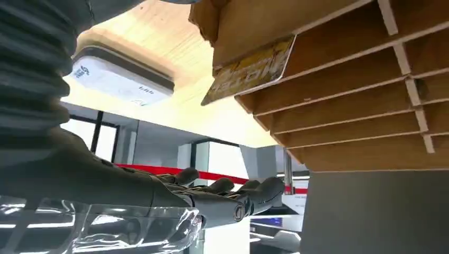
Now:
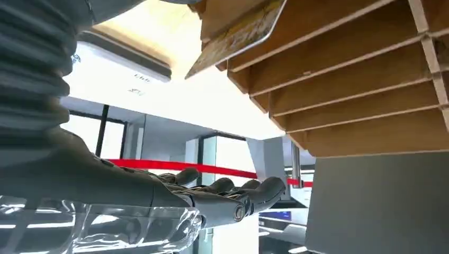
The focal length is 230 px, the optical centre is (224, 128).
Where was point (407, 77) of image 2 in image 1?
[395, 108]
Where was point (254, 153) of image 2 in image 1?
[247, 158]
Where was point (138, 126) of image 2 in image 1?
[131, 130]
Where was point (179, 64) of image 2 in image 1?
[181, 77]
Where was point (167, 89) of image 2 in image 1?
[168, 99]
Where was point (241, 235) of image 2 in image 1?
[232, 241]
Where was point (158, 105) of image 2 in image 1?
[157, 113]
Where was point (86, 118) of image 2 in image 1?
[77, 121]
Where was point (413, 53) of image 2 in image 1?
[398, 89]
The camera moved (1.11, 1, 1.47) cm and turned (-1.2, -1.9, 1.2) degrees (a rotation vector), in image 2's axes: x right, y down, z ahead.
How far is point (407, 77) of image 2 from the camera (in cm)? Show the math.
Same point in image 1: (395, 108)
Lens distortion: small
Corrected for the turn = (395, 108) rotated by (1.2, 1.9, -1.2) degrees = (407, 99)
Shift in y = 99 - 77 = 22 px
Pixels from centre = 99 - 128 = -29 px
Depth = (focal length * move down - pixels from centre * move ahead) / shift = (230 * 1 - (-29) * 1.47) / 22 = (230 - (-42.63)) / 22 = 272.63 / 22 = 12.4 cm
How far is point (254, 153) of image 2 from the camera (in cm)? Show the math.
Same point in image 1: (247, 158)
Lens distortion: small
Corrected for the turn = (247, 158) rotated by (1.2, 1.9, -1.2) degrees = (255, 153)
Shift in x = 255 - 254 = 1 px, too small to triangulate
Depth ~ 162.7 cm
